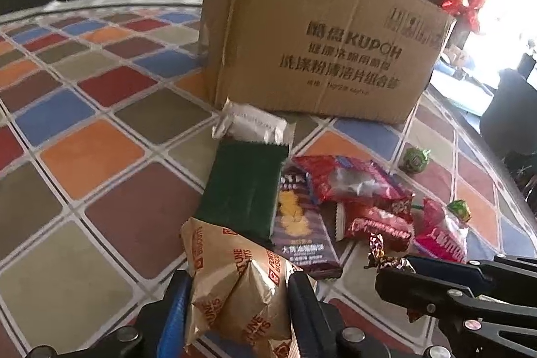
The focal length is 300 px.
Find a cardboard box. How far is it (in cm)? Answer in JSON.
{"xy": [300, 34], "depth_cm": 20.5}
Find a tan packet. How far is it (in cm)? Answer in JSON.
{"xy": [238, 288], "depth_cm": 10.8}
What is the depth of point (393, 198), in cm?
20.1
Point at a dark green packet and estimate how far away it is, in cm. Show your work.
Location: (238, 200)
Edge pixels: (207, 182), (277, 196)
Size in the image = √((277 − 207)² + (196 − 182)²) = 71 px
Real size ≈ 4.4 cm
Depth = focal length × real size ÷ size in the image = 300 × 4.4 ÷ 71 = 18.6 cm
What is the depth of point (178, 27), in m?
0.404
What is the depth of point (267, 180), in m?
0.188
